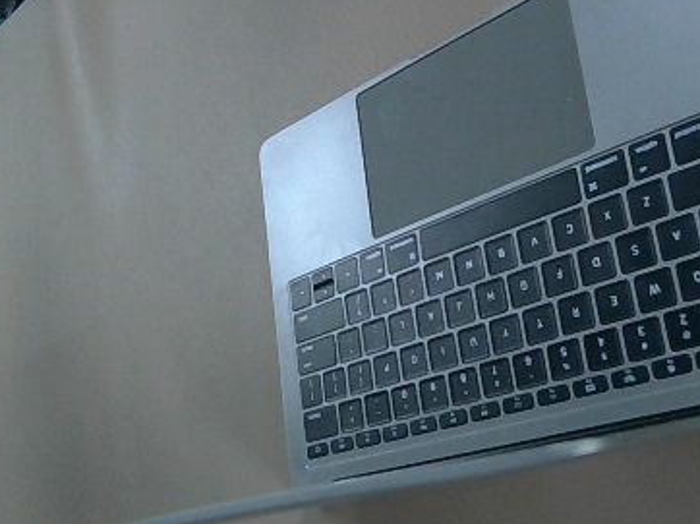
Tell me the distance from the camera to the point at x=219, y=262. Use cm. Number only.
58.1
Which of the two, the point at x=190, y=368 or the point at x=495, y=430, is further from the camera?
point at x=190, y=368
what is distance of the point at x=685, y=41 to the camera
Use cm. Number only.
36.4
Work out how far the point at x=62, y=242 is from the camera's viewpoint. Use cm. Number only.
72.2
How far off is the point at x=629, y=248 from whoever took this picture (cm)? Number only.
36.8
